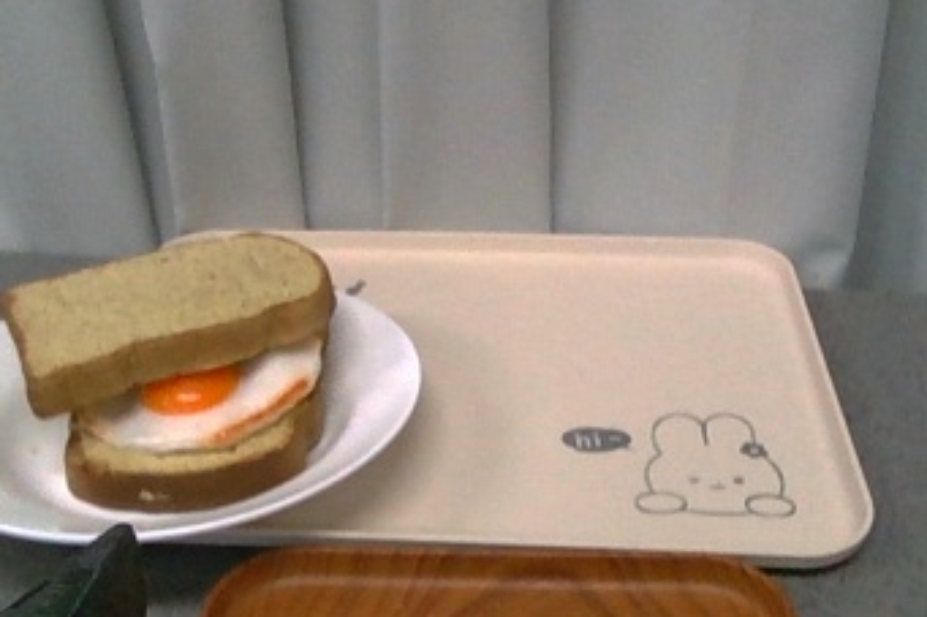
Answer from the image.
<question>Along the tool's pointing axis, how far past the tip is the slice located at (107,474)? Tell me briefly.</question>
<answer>The slice located at (107,474): 0.27 m.</answer>
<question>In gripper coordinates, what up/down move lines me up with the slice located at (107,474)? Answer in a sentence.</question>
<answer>You'd move 0.21 m down.</answer>
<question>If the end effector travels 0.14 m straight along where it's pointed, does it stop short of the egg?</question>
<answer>yes</answer>
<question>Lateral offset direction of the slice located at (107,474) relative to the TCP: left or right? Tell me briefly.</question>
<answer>Left, I think.</answer>
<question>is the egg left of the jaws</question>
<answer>yes</answer>
